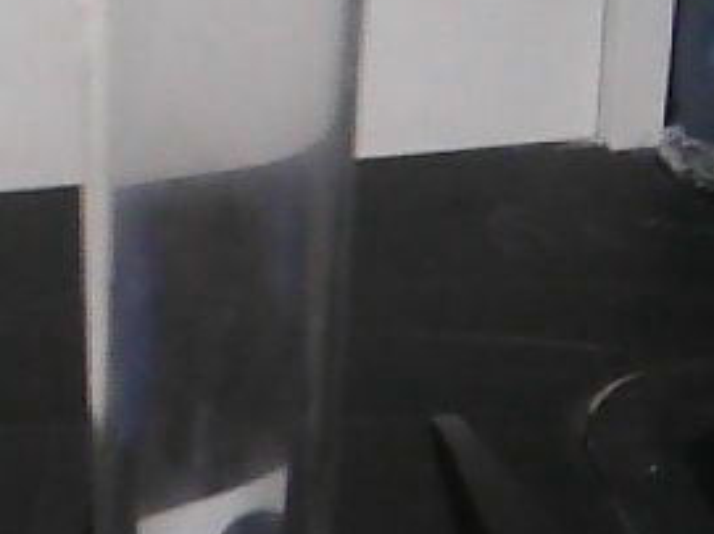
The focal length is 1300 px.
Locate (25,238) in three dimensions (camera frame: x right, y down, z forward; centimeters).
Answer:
(-13.8, -1.1, 53.2)

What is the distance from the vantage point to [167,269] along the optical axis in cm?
8.6

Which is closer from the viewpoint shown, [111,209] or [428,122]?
[111,209]

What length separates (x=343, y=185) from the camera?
93 mm

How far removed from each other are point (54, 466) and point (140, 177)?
0.090ft

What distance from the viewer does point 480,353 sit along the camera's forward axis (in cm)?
45.8

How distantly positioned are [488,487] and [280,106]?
3.2 cm

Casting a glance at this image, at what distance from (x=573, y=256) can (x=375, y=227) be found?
7.9 centimetres

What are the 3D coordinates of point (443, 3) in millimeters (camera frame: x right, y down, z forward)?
(38, -115, 570)

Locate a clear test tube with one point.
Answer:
(222,240)

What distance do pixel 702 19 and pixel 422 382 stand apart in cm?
22.2

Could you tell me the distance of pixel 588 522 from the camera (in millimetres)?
383

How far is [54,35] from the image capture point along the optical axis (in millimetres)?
542

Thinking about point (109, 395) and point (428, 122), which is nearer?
point (109, 395)

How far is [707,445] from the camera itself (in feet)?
1.400

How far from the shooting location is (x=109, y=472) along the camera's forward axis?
3.65 inches

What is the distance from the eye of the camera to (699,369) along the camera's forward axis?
451mm

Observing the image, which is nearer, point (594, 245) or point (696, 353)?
point (696, 353)
